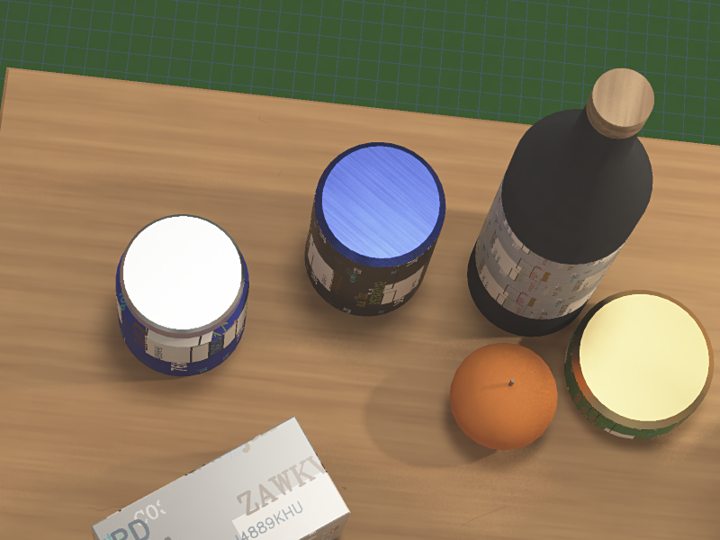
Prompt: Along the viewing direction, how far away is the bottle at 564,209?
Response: 3.8 feet.

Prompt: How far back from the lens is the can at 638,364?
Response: 4.3 feet.

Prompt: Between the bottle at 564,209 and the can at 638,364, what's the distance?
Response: 0.6 feet.

